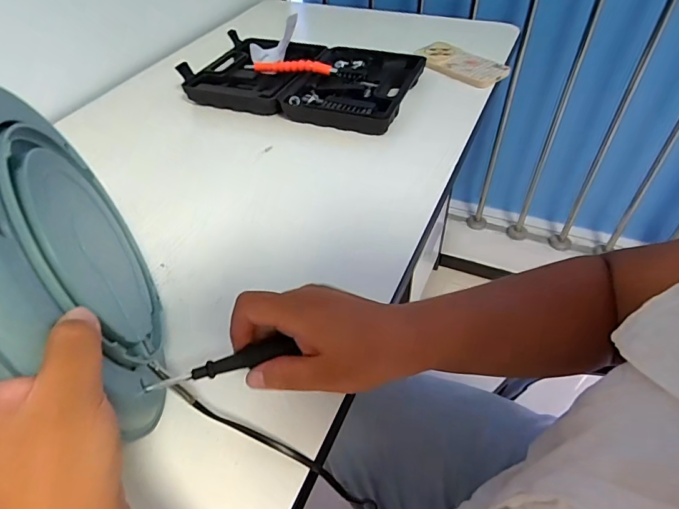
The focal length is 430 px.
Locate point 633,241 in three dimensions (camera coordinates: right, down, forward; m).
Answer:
(0.899, -0.041, 1.320)

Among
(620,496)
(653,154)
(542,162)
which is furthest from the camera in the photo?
(542,162)

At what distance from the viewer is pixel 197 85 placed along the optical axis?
673 mm

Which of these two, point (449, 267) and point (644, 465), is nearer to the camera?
point (644, 465)

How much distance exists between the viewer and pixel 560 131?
119.3cm

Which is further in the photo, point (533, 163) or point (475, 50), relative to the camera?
point (533, 163)

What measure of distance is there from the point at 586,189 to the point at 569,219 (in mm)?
116

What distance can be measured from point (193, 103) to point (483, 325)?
1.989ft

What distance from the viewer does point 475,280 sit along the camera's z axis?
1533mm

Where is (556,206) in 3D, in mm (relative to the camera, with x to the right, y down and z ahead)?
(682, -150, 1356)

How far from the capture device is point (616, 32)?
3.234 ft

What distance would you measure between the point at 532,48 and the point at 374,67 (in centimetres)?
46.9

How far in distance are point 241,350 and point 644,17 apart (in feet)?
3.949

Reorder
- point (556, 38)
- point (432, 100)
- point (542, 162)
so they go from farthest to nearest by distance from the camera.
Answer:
1. point (542, 162)
2. point (556, 38)
3. point (432, 100)

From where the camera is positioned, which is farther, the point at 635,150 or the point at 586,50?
the point at 635,150

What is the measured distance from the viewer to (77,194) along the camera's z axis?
0.299m

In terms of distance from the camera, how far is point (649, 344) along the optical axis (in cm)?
25.2

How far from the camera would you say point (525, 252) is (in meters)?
1.393

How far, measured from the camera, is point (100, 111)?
0.749 meters

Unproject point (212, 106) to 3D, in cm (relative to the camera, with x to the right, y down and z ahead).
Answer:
(-20.4, -23.7, 69.1)

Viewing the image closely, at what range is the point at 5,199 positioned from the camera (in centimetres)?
20.5

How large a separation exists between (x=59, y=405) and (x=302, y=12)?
44.47 inches

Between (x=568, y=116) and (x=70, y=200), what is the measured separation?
1233 mm
